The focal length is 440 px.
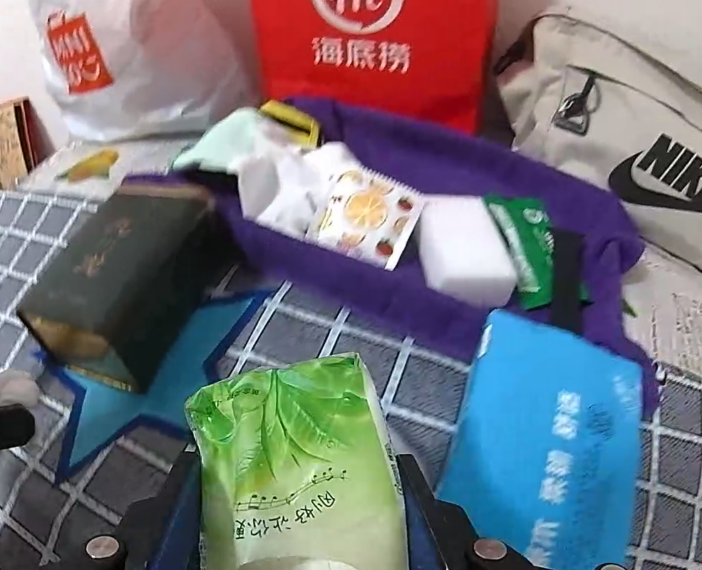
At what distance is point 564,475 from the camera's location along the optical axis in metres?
0.143

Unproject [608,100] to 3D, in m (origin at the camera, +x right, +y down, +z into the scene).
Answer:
(0.229, -0.169, 0.314)

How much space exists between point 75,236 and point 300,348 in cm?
15.9

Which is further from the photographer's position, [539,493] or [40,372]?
[40,372]

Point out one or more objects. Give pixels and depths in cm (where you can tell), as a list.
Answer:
- red paper bag (361, 1): 34.0 cm
- green tissue pack (298, 509): 8.9 cm
- white block (466, 255): 26.4 cm
- green packet (529, 247): 31.4 cm
- beige NIKE bag (657, 151)
- purple cloth (430, 286)

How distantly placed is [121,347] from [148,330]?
0.080 feet

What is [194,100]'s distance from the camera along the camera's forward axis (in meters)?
0.415

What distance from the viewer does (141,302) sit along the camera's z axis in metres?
0.210

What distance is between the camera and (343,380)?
0.112 metres

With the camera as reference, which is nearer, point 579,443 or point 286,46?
point 579,443

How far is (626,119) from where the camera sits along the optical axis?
309 millimetres

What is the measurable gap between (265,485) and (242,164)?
0.813 ft

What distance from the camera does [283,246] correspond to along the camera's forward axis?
266mm

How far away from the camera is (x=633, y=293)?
11.76 inches

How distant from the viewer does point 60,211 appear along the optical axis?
0.329 metres

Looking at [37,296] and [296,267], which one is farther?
[296,267]

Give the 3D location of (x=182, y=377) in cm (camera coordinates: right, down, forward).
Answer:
(-9.8, 5.3, 23.6)

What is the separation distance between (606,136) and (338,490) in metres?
0.370
